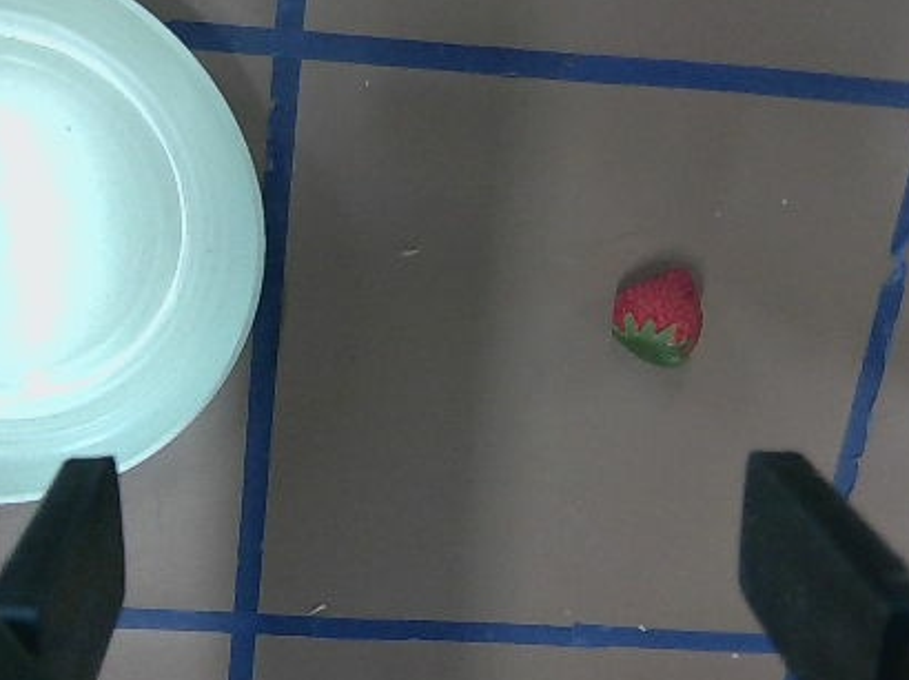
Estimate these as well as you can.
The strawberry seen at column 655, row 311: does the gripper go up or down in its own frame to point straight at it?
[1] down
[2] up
1
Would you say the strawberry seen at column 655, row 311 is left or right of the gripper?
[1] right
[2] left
1
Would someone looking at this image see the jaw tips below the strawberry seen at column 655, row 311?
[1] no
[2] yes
2
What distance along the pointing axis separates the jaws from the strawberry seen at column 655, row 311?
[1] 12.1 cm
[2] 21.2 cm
2
